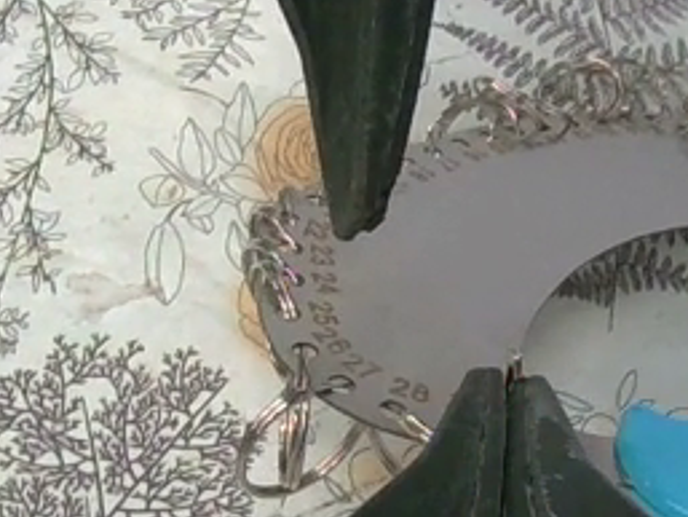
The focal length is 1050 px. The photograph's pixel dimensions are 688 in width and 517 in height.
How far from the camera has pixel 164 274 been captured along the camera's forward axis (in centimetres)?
23.5

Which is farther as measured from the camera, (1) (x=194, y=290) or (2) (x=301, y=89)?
(2) (x=301, y=89)

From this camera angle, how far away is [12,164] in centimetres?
24.5

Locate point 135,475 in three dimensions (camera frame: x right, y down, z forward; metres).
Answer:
(-0.040, 0.042, 0.211)

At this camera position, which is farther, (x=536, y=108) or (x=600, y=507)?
(x=536, y=108)

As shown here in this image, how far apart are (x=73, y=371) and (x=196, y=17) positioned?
0.100m

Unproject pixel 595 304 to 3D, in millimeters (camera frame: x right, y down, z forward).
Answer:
(60, 11, 244)

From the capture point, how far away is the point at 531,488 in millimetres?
98

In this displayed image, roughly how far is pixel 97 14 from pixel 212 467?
0.121m

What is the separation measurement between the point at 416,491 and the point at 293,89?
0.589ft

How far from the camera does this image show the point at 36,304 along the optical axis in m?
0.228

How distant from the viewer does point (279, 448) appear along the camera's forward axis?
0.217 metres

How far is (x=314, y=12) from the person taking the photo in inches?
5.67

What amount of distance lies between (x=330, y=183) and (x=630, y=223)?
0.123m

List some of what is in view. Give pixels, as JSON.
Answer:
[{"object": "keyring", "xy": [477, 247]}]

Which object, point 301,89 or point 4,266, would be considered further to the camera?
point 301,89

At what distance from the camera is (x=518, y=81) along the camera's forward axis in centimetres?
27.7

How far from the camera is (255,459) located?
0.708 feet
